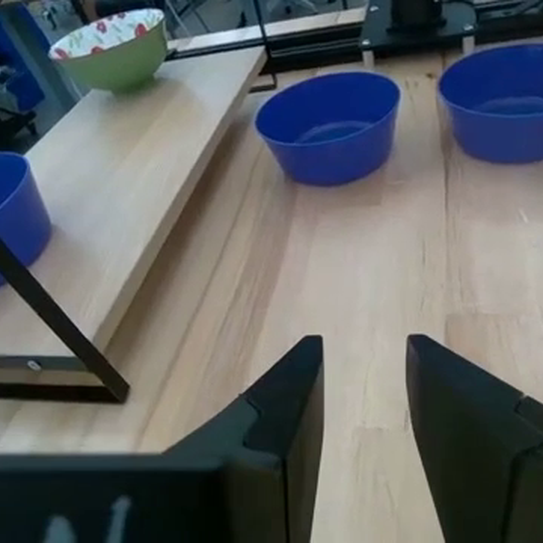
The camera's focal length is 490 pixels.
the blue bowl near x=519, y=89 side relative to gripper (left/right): right
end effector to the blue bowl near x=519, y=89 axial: 0.349 m
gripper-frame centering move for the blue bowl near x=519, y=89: 0.156 m right; 0.065 m up
